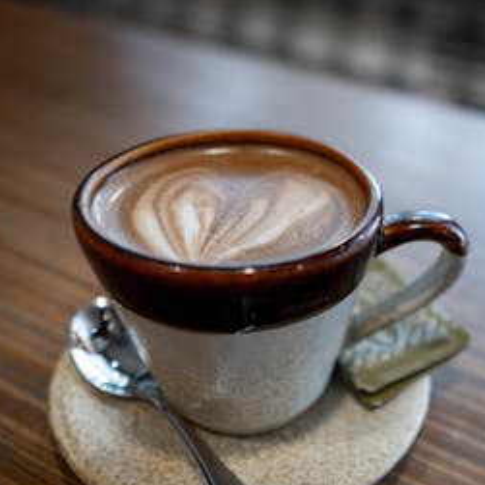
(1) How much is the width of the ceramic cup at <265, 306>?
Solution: around 9.7 centimeters
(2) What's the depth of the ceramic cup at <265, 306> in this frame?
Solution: around 25.1 centimeters
